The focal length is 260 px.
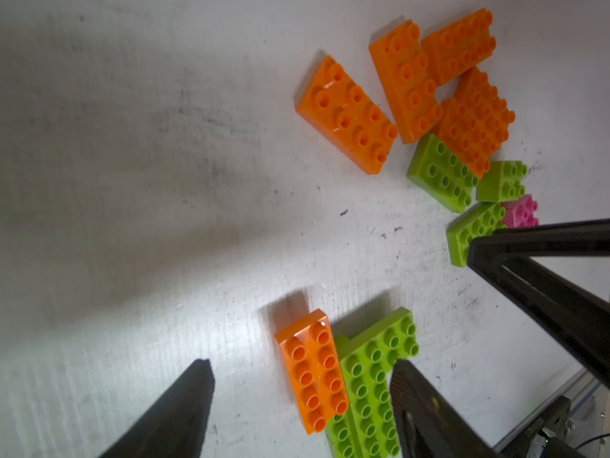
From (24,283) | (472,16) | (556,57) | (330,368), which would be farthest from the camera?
(556,57)

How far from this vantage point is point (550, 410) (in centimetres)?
36.0

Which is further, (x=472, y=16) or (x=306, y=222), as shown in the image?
(x=472, y=16)

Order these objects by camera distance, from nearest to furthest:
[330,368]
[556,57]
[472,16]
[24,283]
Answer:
[24,283] < [330,368] < [472,16] < [556,57]

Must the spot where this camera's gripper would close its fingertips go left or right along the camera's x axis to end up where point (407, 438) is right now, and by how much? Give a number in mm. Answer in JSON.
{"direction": "right", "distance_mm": 34}

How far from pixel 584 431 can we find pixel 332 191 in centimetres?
65.8

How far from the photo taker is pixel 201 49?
0.118 m

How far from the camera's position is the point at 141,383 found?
0.409 feet

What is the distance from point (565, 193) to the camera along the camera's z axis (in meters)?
0.306

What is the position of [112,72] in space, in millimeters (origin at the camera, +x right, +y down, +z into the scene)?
(-80, -61, 104)

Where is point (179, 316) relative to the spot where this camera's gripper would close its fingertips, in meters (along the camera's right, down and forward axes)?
(-0.062, -0.008, 0.033)

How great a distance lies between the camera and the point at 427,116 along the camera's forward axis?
174mm

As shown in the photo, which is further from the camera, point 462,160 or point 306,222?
point 462,160

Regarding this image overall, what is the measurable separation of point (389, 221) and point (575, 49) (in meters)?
0.296

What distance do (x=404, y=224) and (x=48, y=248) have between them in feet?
0.656

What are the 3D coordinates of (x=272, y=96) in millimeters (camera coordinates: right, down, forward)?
(-18, -66, 135)

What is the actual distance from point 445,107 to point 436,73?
2.3cm

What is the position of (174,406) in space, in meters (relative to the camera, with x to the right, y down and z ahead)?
(-0.036, 0.046, 0.070)

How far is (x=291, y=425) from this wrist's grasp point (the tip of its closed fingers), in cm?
10.3

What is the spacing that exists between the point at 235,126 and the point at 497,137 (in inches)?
8.23

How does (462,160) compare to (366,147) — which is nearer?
(366,147)

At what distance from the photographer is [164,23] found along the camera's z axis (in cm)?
11.0

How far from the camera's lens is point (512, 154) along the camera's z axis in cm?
24.5

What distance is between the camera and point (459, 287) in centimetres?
23.3

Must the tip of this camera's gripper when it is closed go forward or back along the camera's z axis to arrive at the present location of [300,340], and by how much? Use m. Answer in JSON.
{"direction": "forward", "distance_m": 0.046}

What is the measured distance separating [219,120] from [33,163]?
0.073 m

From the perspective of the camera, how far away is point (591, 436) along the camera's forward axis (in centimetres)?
48.1
